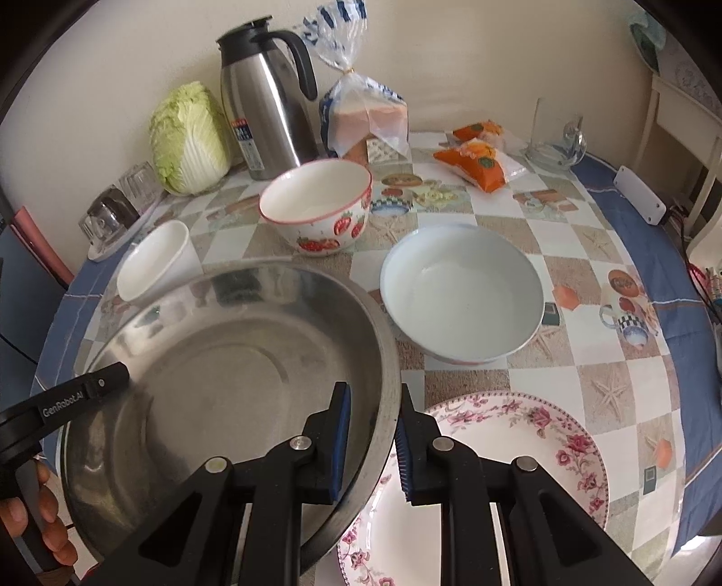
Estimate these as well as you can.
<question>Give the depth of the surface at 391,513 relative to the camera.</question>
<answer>Around 5.6 in</answer>
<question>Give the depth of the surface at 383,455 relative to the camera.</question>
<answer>Around 3.6 in</answer>
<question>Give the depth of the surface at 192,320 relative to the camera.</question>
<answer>Around 7.4 in</answer>
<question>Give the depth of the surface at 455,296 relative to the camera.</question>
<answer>Around 8.0 in</answer>
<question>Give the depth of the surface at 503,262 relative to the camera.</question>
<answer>Around 7.5 in</answer>
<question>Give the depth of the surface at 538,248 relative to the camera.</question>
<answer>Around 9.7 in</answer>
